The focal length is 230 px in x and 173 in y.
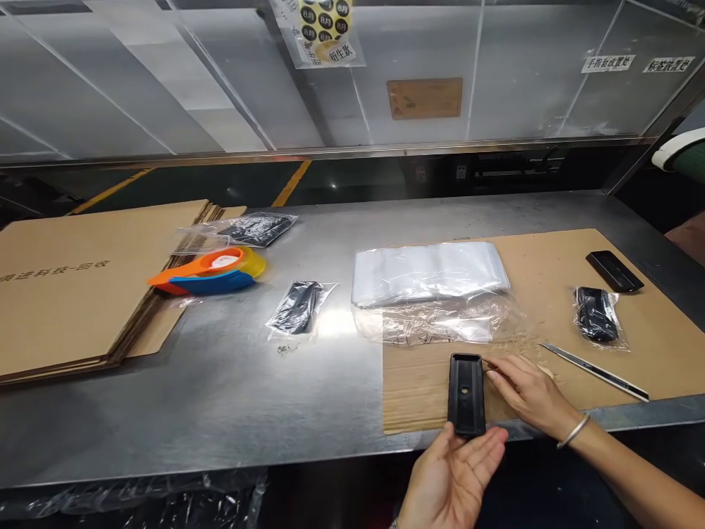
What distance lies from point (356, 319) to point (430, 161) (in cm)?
76.7

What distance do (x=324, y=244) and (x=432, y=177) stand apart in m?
0.560

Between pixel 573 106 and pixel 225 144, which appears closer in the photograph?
pixel 573 106

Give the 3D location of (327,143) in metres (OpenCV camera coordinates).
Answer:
(-0.049, -0.360, 0.574)

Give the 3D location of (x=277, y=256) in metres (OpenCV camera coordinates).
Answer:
(-0.165, -0.027, 0.653)

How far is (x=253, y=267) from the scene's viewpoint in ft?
1.979

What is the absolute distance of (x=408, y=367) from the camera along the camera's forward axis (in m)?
0.362

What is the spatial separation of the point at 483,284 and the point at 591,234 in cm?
35.7

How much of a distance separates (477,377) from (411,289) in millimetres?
214

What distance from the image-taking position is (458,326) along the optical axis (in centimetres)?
36.9

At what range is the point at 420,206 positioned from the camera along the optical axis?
0.646 m

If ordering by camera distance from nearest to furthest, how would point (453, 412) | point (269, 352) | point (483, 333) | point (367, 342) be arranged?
point (453, 412)
point (483, 333)
point (367, 342)
point (269, 352)

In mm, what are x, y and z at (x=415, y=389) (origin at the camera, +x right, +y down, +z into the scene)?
(92, 247, 337)

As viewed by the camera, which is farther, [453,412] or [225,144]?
[225,144]

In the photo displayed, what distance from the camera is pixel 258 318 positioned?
20.92 inches

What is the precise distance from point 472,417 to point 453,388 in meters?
0.049

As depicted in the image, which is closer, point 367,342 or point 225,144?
point 367,342

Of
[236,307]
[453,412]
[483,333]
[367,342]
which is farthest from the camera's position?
[236,307]

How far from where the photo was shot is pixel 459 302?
402mm

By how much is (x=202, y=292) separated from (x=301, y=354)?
306mm

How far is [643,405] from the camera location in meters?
0.216

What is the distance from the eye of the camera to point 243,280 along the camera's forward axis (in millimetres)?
581

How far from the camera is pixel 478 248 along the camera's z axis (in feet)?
1.472
